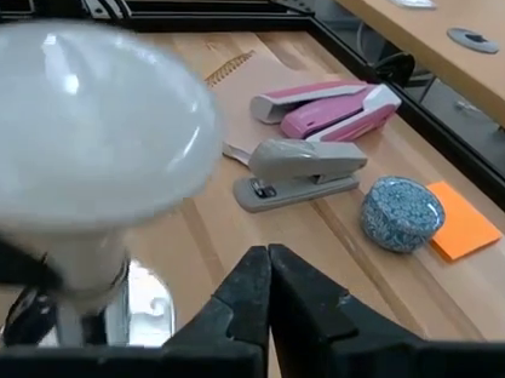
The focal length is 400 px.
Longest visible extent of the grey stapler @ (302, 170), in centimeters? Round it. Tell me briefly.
Approximately 12 centimeters.
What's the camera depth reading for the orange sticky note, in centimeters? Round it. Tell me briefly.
About 35 centimeters.
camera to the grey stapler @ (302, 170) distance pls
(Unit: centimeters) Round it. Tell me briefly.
Approximately 32 centimeters.
